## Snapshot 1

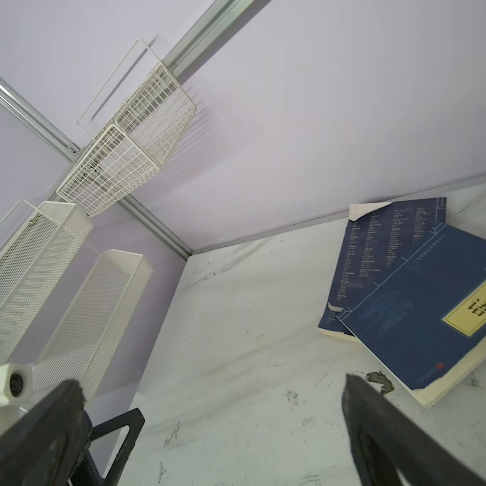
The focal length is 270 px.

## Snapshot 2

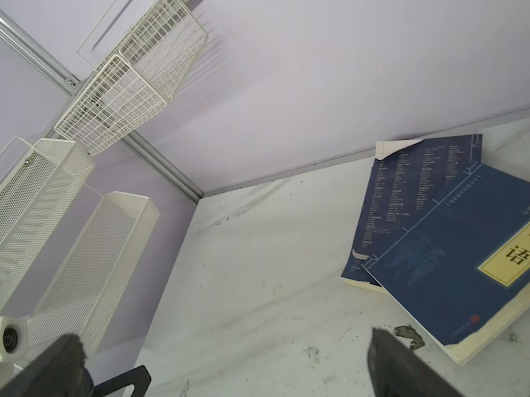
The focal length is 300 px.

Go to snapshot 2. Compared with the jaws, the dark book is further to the right in the image.
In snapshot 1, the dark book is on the right.
